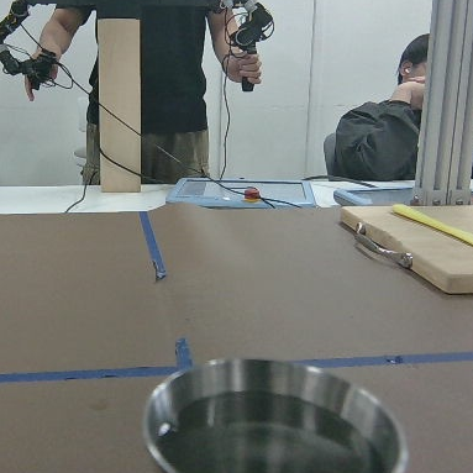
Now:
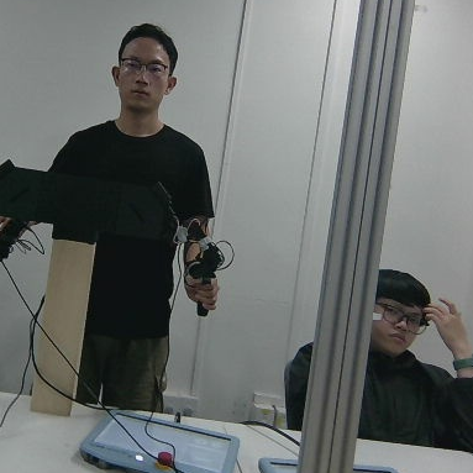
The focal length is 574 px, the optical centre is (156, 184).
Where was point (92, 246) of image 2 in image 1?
[137, 22]
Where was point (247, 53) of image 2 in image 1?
out of view
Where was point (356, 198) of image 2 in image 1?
out of view
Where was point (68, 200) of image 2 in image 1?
out of view
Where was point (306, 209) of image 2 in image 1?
[314, 8]
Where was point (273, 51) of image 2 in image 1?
out of view
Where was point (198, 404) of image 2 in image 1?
hidden
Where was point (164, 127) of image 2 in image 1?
out of view
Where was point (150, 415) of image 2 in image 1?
[219, 178]
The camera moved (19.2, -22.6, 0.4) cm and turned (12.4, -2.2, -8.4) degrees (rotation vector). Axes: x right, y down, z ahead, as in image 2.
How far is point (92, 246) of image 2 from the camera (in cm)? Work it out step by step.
Same point in image 1: (137, 22)
Lens distortion: small
With the camera's turn undone = (137, 22) rotated by (-12.4, 2.2, 8.4) degrees = (173, 150)
Disparity in y = 150 - 246 = -96 px
Pixels from centre = 150 - 184 = -34 px
Depth = (focal length · move down - pixels from centre · move ahead) / disparity = (574 · (-22.6) - (-34) · 0.4) / (-96) = (-12972.4 - (-13.6)) / (-96) = -12958.8 / (-96) = 135.0 cm
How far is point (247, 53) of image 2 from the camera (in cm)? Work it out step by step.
Same point in image 1: out of view, so can't triangulate
Depth ≈ 269.8 cm
